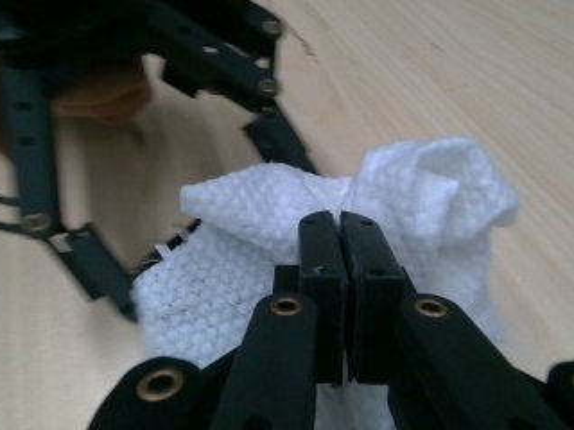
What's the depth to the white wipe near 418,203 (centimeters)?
I'd estimate 9.4 centimeters.

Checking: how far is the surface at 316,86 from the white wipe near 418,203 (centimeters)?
16.3 centimeters

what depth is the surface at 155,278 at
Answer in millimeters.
Approximately 99 millimeters.

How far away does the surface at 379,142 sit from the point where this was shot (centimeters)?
About 20.6 centimeters.

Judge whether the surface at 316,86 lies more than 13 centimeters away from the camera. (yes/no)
Yes.

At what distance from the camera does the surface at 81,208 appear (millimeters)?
Somewhere near 187 millimeters.

